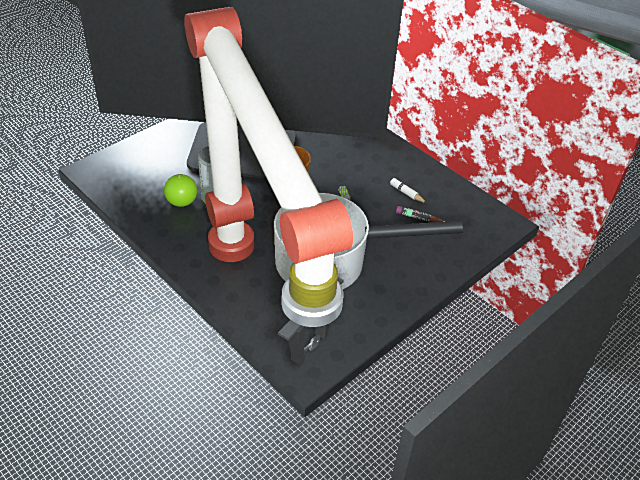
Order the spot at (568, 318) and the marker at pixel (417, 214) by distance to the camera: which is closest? the spot at (568, 318)
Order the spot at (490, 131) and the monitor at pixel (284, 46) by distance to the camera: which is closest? the monitor at pixel (284, 46)
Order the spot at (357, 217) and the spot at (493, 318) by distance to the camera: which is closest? the spot at (357, 217)
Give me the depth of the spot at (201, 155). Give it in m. approx. 1.43 m
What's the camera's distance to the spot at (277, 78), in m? approx. 1.49 m
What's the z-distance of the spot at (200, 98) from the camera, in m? approx. 1.55 m
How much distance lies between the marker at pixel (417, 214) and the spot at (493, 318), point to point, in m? approx. 0.83 m
